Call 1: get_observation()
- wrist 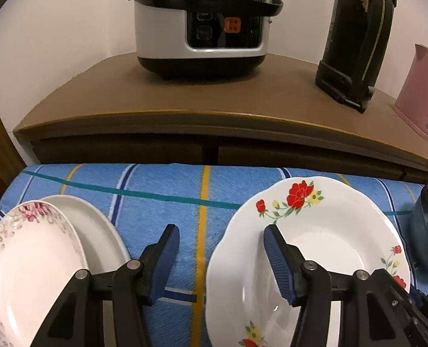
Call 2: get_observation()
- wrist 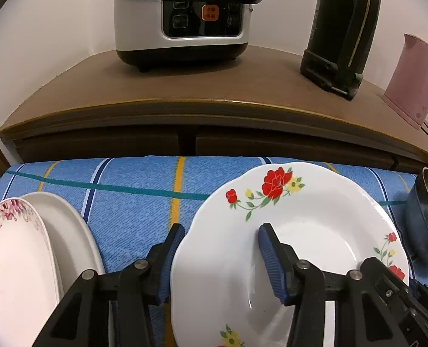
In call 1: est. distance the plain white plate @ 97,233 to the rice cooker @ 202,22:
24 centimetres.
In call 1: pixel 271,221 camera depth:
13 centimetres.
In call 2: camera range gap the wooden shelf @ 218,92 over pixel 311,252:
6 centimetres.
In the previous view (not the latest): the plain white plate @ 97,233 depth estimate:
13 centimetres.
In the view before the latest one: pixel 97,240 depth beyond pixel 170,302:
2 centimetres.
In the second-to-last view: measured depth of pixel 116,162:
23 centimetres.
